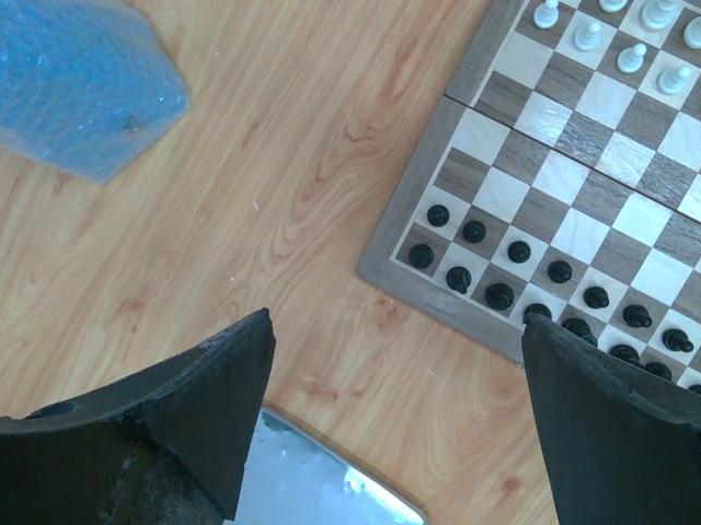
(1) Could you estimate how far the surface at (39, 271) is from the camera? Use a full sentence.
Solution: The distance between the lens and the surface at (39, 271) is 450 mm.
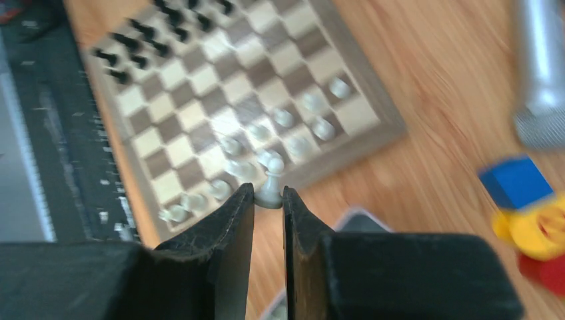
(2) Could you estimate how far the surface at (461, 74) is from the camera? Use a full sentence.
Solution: The distance between the lens and the surface at (461, 74) is 290 mm.
